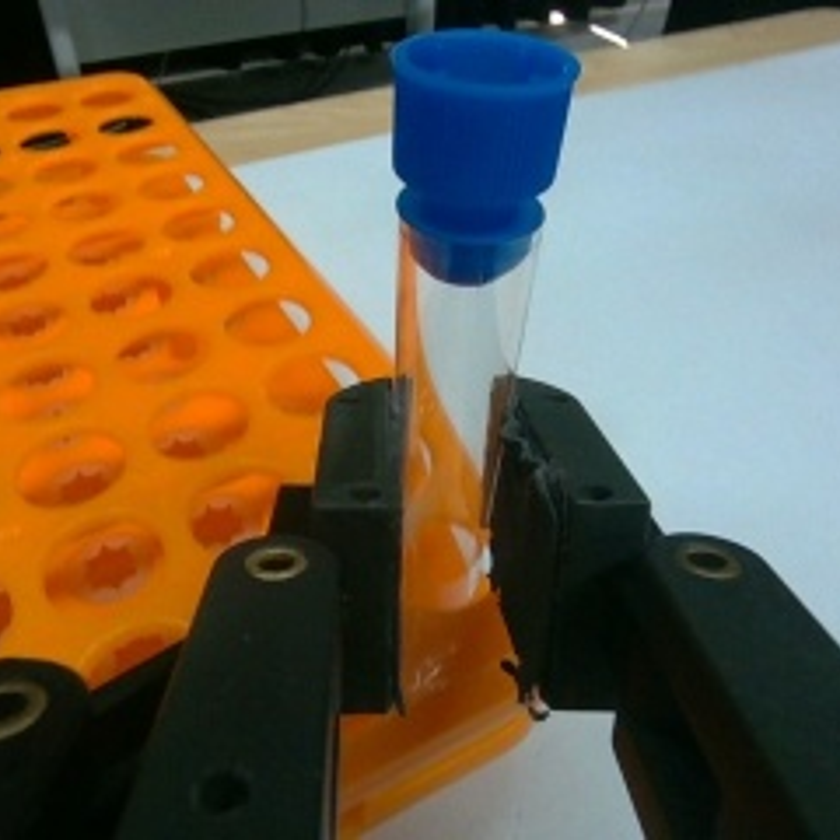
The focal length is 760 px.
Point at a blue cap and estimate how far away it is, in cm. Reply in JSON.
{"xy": [516, 89], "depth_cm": 5.4}
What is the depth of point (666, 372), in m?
0.219
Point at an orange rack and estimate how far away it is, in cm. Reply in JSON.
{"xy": [22, 341], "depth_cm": 15.4}
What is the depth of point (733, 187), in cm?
30.0
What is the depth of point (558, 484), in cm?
7.8
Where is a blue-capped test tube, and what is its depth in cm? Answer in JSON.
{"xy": [453, 232], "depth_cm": 6.2}
